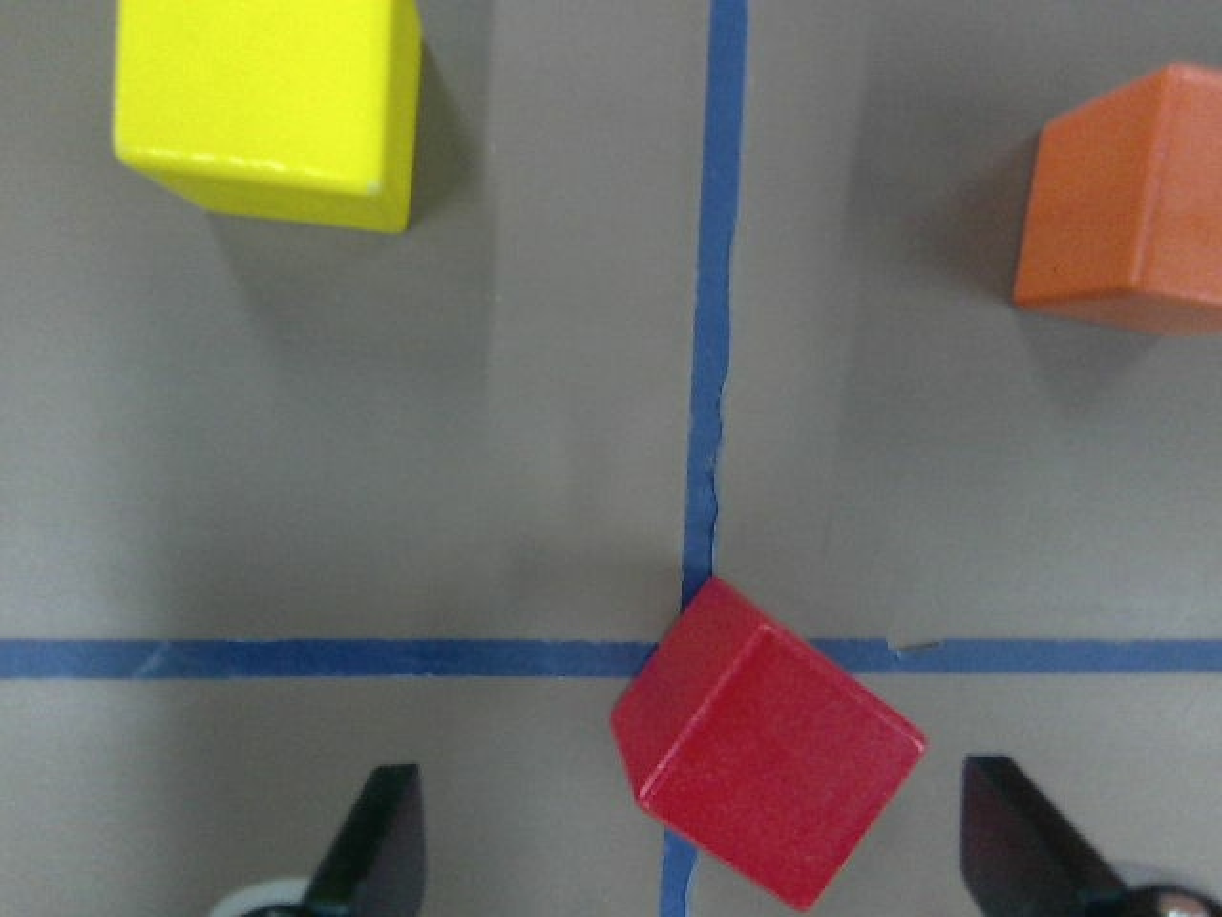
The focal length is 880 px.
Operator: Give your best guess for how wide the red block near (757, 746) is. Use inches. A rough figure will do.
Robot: 3 in.
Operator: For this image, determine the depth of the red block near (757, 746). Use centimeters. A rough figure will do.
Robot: 21 cm.
